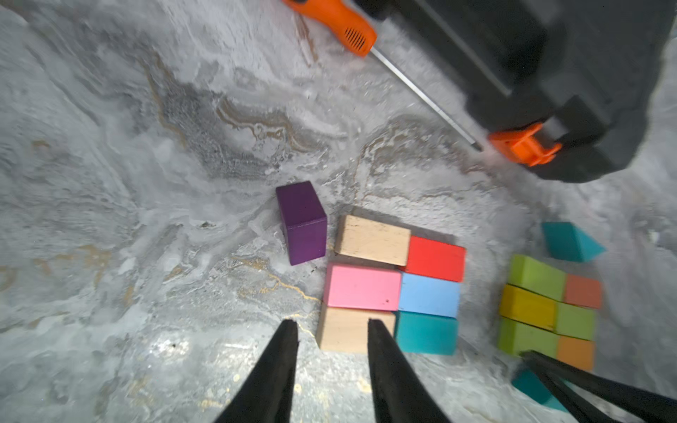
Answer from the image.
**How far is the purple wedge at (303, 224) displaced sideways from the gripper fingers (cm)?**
2.0 cm left or so.

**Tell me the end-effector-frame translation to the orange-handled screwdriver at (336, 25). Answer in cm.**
The gripper should go 0.3 cm right, 11.9 cm up and 16.9 cm forward.

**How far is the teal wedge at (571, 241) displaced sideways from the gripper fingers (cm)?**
24.5 cm right or so.

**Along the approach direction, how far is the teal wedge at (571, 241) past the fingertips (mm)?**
Something like 137 mm.

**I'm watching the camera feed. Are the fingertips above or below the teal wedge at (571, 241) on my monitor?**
The fingertips appear below the teal wedge at (571, 241) in the picture.

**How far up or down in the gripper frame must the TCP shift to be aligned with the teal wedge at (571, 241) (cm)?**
The TCP, moving up or down in the gripper's own frame to center on the teal wedge at (571, 241), needs to go 5.8 cm down.

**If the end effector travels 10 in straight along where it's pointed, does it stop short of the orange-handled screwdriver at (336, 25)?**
No.

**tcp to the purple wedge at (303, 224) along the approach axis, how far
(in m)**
0.072 m in the pointing direction.

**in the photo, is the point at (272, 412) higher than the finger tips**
No.

